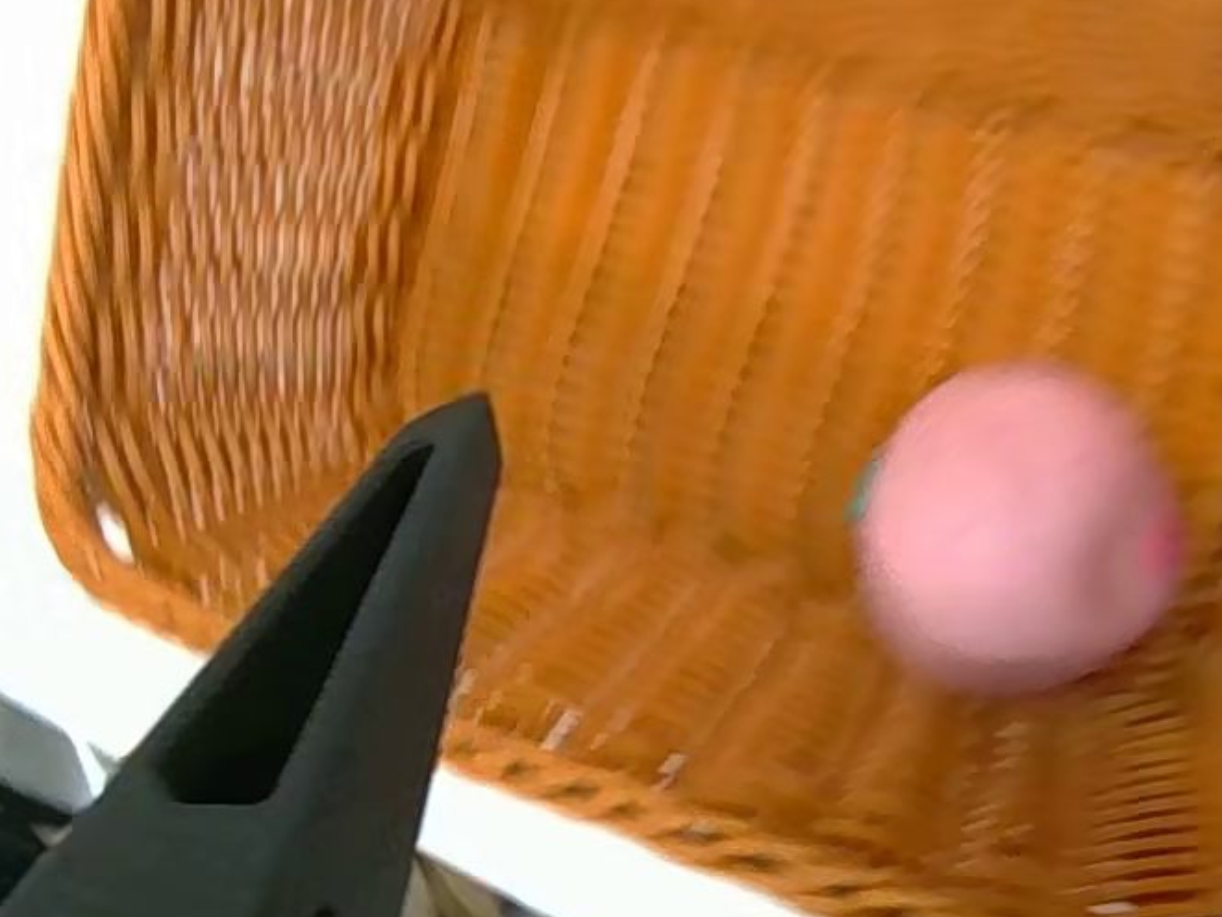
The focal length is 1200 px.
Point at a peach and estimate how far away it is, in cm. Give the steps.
Location: (1015, 525)
Edges: (989, 369), (1043, 690)
Size in pixels = √((1043 − 989)² + (690 − 369)²) = 326 px
True size ≈ 6.9 cm
Depth = focal length × true size ÷ size in pixels = 1200 × 6.9 ÷ 326 = 25.4 cm
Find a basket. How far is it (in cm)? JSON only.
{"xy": [637, 271], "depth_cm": 33.3}
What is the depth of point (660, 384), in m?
0.330
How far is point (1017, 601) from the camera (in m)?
0.241
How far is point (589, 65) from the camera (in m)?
0.337
